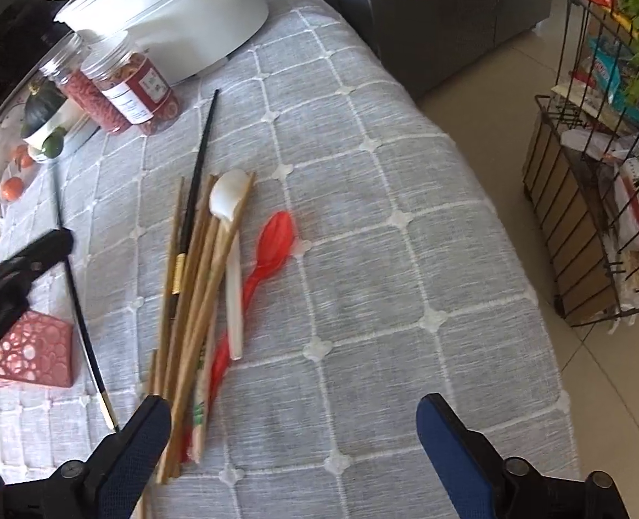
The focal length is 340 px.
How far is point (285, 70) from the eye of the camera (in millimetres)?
311

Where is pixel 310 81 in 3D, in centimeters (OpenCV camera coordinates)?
(-0.5, -17.4, 29.6)

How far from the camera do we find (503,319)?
6.99 inches

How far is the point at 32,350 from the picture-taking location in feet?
0.668

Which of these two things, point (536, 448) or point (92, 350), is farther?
point (92, 350)

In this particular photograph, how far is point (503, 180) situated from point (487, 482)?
596 mm

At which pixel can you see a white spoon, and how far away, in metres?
(226, 195), 0.250 metres

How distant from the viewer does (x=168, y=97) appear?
307 mm

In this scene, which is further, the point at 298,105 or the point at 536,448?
the point at 298,105

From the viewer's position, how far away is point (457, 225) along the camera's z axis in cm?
20.8

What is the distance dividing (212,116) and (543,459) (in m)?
0.389

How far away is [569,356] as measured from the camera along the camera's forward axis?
0.417 m

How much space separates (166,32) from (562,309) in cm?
63.4

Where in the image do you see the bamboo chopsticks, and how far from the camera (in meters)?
(189, 304), 0.231 meters

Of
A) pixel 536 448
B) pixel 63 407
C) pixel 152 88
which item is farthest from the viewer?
pixel 152 88

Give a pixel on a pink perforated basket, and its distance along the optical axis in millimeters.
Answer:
(35, 353), 207 millimeters

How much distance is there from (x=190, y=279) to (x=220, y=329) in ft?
0.157

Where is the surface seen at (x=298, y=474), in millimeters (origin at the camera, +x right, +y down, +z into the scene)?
(-11, 126, 170)

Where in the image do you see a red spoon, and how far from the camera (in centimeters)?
(270, 244), 22.9 centimeters

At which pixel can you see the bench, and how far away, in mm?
(403, 304), 198 mm

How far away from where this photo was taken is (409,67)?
0.527 m

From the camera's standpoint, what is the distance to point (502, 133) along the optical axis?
22.66 inches
